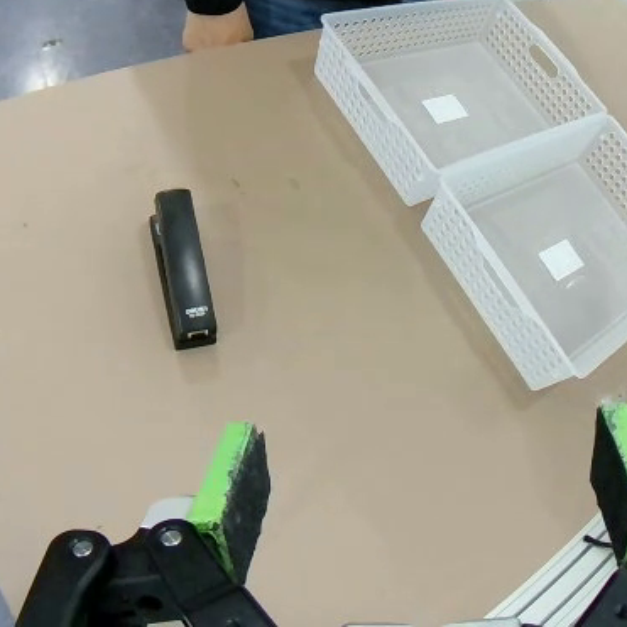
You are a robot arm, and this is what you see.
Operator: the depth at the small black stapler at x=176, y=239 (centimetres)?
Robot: The depth is 42.6 centimetres.
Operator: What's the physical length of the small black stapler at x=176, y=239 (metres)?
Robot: It comes to about 0.117 metres.
